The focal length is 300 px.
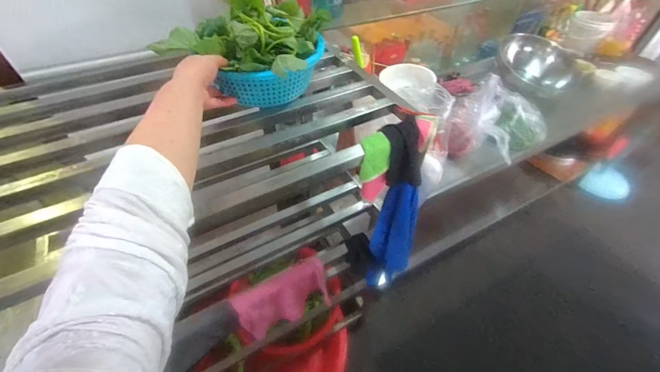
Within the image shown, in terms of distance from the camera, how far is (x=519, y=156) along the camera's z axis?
1.167m

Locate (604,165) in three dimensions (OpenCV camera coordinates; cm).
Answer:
(188.7, -14.4, 204.5)

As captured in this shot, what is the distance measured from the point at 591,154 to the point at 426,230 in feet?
4.046

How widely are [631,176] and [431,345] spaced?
5.881 ft

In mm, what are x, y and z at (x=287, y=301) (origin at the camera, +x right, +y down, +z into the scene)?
(-103, 276, 711)

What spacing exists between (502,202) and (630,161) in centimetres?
89.4

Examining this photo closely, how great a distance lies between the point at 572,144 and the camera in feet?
6.225

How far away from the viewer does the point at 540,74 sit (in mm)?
1310

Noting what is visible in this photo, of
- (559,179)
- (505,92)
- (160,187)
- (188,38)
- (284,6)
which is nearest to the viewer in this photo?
(160,187)

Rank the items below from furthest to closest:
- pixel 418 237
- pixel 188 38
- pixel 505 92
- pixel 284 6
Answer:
pixel 418 237 → pixel 505 92 → pixel 284 6 → pixel 188 38

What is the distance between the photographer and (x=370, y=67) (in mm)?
1124

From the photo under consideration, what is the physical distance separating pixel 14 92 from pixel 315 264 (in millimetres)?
709

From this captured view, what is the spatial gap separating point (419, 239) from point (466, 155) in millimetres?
649

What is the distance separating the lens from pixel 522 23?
1.637 m

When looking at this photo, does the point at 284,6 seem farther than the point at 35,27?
No

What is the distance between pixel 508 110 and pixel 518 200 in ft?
2.956

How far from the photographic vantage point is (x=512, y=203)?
1842 millimetres

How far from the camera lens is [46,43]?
638 mm

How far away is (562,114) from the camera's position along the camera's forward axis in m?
1.332

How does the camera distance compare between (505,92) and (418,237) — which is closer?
(505,92)

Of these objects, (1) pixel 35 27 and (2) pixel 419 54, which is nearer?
(1) pixel 35 27

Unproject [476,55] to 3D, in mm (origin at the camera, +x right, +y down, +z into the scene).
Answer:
(858, -762, 1743)

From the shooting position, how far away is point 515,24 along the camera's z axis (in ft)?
5.417
